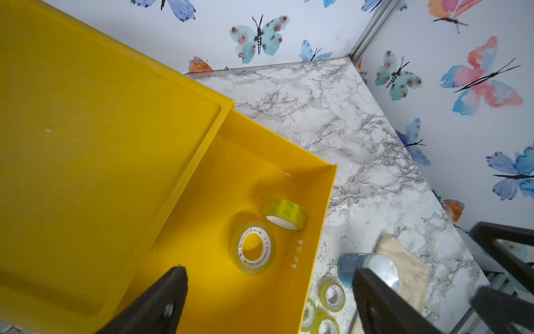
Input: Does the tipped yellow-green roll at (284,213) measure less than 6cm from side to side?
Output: Yes.
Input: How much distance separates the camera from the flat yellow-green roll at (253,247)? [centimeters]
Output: ~19.8cm.
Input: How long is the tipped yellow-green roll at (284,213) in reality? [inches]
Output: ~1.7in.
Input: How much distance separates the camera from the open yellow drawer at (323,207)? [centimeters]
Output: ~18.2cm.
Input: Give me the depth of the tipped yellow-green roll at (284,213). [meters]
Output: ~0.186m.
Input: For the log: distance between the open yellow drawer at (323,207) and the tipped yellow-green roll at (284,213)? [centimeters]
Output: ~3.8cm.
